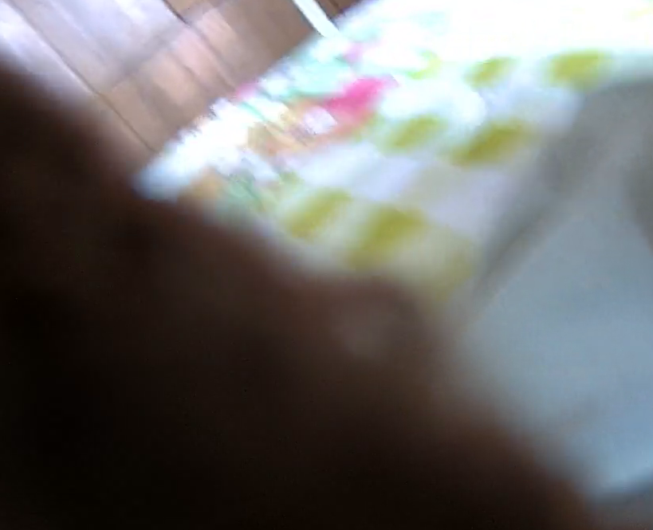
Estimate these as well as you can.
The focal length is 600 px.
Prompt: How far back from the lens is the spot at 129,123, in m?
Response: Around 2.147 metres.

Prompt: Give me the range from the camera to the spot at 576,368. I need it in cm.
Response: Estimated at 22.6 centimetres.

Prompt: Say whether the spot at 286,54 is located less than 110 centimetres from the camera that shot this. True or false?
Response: False

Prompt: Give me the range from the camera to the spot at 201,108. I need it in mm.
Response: Close to 2230 millimetres.

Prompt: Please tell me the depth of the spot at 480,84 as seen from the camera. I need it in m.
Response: About 0.518 metres from the camera.

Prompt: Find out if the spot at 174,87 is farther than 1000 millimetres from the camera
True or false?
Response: True

